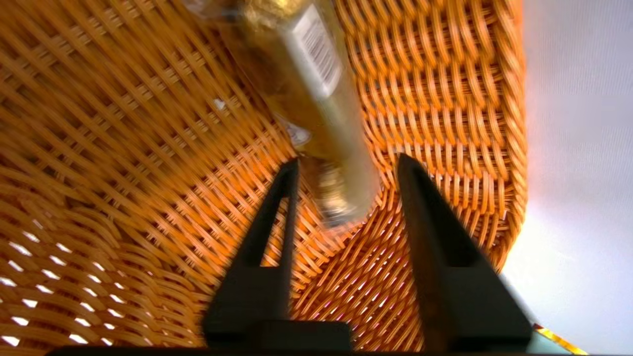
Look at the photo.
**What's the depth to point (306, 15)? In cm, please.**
approximately 10.7 cm

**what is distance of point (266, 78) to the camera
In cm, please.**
approximately 12.0 cm

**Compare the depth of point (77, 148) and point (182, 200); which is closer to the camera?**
point (77, 148)

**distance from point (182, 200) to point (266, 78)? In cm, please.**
approximately 6.3 cm

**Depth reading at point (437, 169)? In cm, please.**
approximately 18.3 cm

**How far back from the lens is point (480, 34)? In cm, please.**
approximately 11.8 cm

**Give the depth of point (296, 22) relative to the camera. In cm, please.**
approximately 10.5 cm

